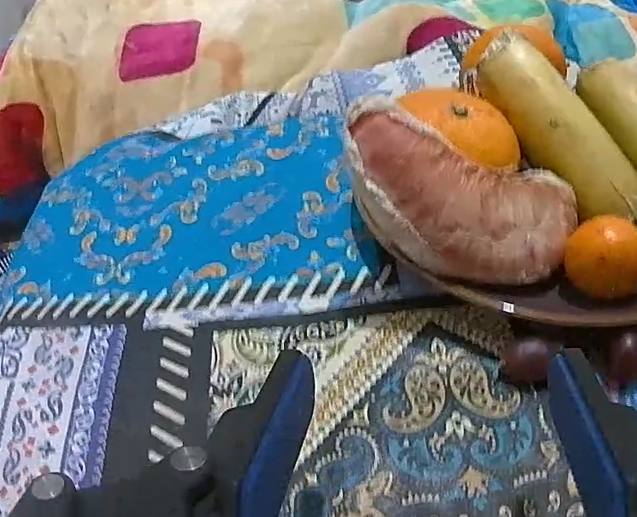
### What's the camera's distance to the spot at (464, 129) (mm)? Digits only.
186

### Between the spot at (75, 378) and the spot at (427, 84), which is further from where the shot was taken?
spot at (427, 84)

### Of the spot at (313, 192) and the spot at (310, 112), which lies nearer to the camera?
spot at (313, 192)

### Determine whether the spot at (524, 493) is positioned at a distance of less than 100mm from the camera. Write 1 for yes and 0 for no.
0

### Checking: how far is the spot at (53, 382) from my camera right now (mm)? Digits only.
190

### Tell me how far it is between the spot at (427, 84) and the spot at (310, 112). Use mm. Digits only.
106

